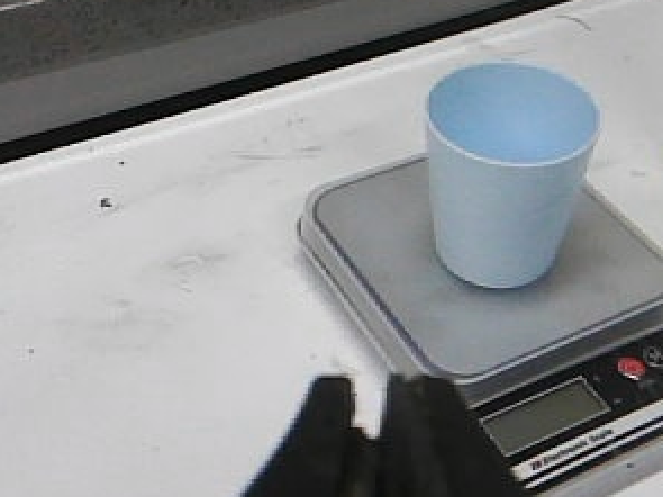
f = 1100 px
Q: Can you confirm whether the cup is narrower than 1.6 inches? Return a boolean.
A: False
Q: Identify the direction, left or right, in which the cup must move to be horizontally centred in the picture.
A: left
